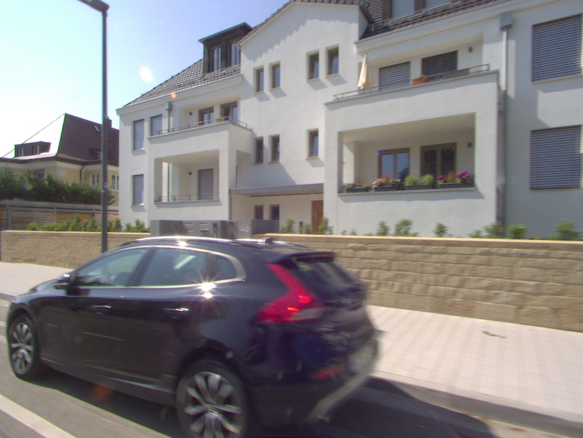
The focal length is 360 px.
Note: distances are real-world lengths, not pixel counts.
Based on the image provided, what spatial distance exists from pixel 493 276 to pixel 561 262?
916 mm

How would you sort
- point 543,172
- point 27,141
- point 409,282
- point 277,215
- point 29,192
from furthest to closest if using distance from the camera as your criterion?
point 27,141 → point 29,192 → point 277,215 → point 543,172 → point 409,282

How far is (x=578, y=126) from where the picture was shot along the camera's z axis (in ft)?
33.3

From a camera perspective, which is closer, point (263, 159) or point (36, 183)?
point (263, 159)

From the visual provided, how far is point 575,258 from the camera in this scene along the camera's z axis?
17.4ft

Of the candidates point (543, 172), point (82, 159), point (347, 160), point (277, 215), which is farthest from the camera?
point (82, 159)

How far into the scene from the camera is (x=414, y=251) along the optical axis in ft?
21.2

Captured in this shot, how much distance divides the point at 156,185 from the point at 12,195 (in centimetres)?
921

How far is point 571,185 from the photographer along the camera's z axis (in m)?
10.2

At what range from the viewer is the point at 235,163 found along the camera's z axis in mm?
14795

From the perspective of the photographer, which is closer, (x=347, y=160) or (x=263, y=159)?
(x=347, y=160)

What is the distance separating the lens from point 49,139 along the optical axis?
109 ft

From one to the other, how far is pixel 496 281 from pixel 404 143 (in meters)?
8.00

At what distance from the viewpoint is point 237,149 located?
1493cm

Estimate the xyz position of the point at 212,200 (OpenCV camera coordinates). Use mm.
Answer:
(-3952, -909, 17886)

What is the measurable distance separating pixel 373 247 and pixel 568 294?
117 inches

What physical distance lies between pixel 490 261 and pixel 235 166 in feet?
35.8

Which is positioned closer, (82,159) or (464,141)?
(464,141)

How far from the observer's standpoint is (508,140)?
35.4ft

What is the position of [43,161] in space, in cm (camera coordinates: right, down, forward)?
(-2160, -478, 3068)

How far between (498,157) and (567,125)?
1.80 m

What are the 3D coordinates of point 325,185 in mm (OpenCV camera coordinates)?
(1154, -1103, 12298)

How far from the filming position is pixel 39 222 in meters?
17.9
